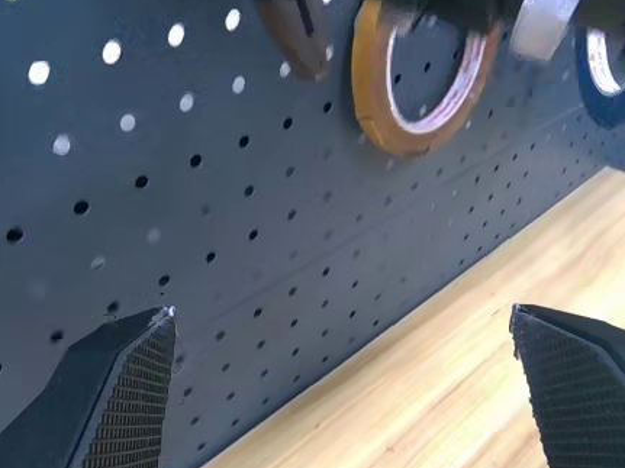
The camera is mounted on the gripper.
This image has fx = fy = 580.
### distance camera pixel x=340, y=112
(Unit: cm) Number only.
26.9

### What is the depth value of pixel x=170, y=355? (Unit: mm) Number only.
101

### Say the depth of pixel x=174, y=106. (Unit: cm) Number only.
20.5

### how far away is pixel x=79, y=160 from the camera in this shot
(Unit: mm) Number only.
189

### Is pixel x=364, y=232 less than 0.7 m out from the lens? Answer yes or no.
yes

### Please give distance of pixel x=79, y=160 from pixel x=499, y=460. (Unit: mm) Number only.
268

